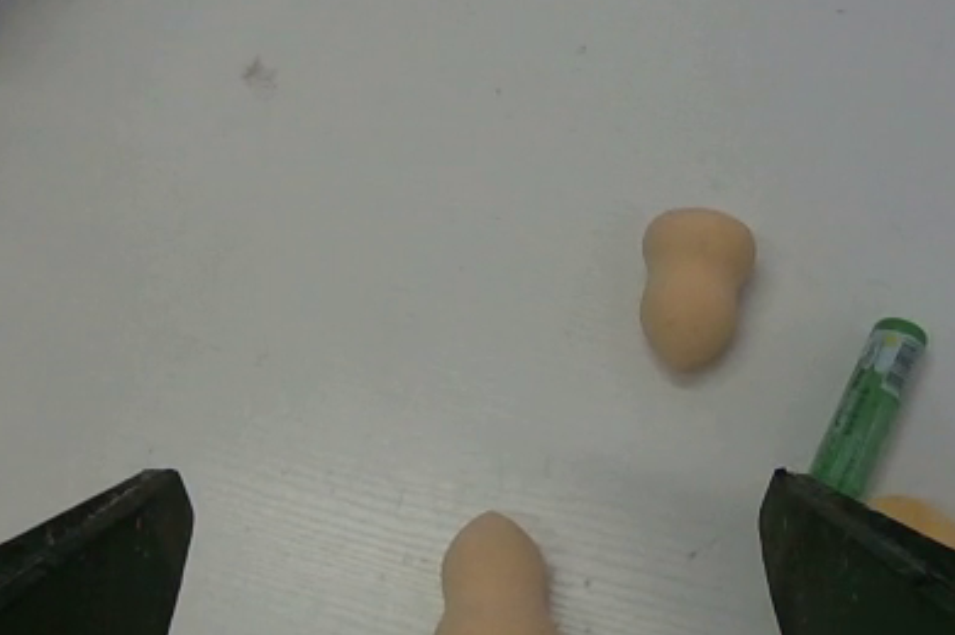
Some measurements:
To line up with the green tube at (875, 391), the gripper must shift right.
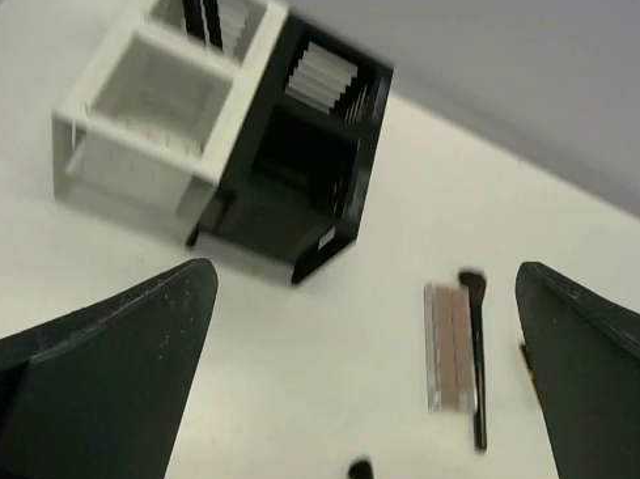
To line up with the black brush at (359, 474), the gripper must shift left.
